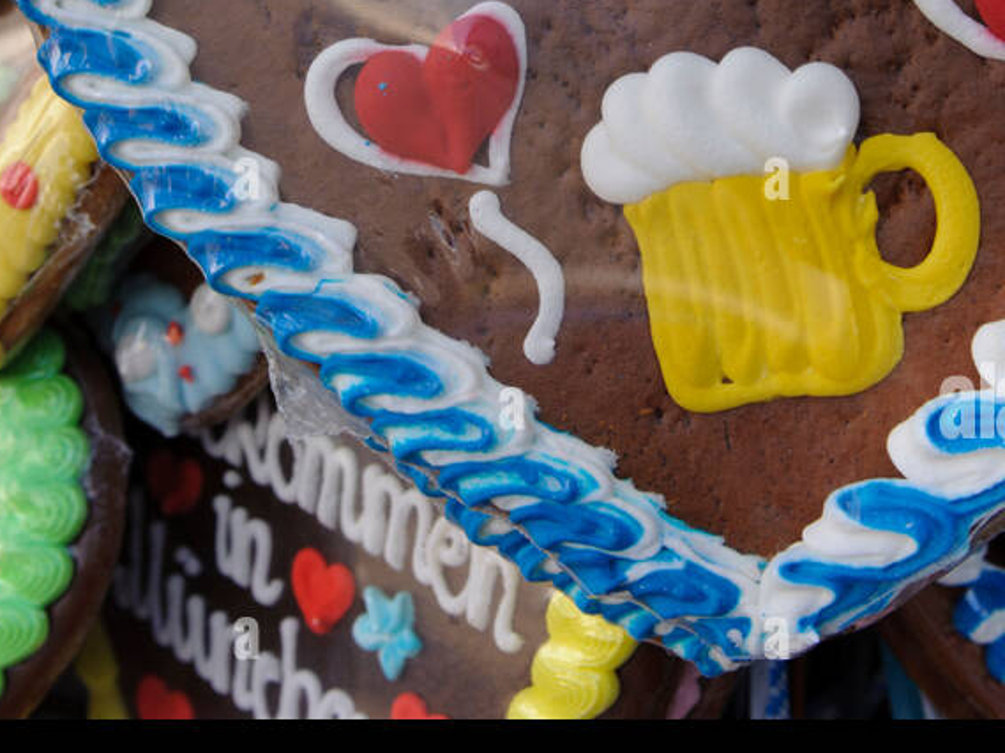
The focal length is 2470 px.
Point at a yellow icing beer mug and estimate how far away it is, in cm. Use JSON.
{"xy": [795, 273], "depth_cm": 35.3}
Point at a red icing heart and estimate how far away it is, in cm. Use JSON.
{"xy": [442, 94], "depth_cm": 35.6}
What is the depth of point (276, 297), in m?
0.362
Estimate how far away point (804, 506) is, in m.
0.359
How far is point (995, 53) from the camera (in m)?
0.348
